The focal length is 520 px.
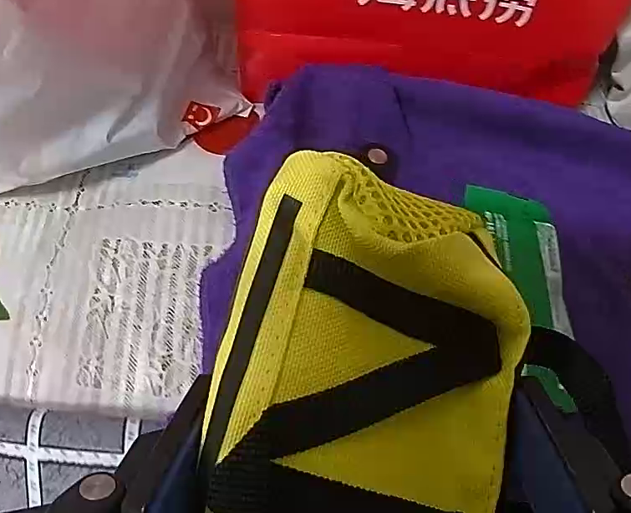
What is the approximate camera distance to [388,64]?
28.0cm

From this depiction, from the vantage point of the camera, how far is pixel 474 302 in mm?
112

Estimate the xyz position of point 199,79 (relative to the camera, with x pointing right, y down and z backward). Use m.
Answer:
(-0.071, -0.105, -0.289)

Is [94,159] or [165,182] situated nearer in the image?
[94,159]

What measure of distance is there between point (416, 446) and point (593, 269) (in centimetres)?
20.7

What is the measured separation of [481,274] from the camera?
0.112m

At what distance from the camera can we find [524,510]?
0.332ft

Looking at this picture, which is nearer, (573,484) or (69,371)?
(573,484)

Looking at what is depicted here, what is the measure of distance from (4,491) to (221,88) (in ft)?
0.827

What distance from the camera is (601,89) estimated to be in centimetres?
34.2

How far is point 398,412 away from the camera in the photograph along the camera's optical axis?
10.1 centimetres

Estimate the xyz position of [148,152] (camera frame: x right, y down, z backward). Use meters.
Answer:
(-0.093, -0.056, -0.270)

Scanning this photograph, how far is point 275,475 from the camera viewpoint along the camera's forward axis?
9.0cm

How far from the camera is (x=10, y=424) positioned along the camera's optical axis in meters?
0.177

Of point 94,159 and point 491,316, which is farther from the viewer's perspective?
point 94,159

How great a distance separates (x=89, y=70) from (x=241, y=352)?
6.79 inches

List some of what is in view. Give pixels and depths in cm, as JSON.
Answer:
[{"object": "yellow pouch", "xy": [359, 408], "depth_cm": 10.0}]

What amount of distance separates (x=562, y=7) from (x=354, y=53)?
123 millimetres
